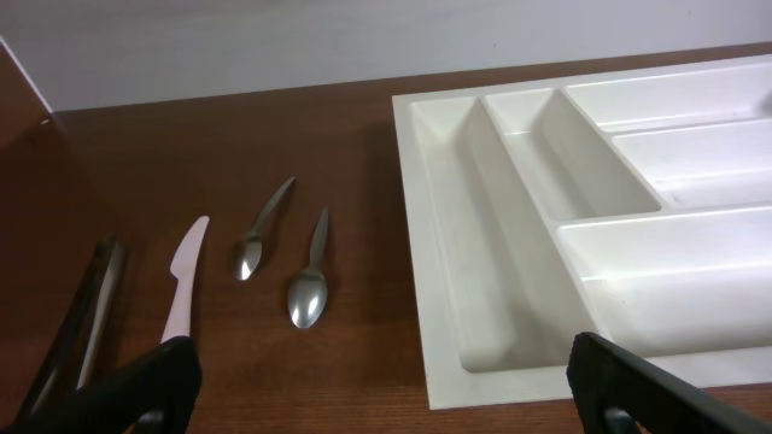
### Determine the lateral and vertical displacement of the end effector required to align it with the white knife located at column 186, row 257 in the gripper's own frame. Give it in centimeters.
The gripper should go 17.1 centimeters left and 10.4 centimeters down.

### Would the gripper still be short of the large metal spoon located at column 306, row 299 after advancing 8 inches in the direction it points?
no

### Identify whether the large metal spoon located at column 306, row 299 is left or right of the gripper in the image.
My answer: left.

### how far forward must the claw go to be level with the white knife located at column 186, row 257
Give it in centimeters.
About 21.2 centimeters.

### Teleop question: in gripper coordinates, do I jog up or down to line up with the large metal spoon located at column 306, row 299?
Move down.

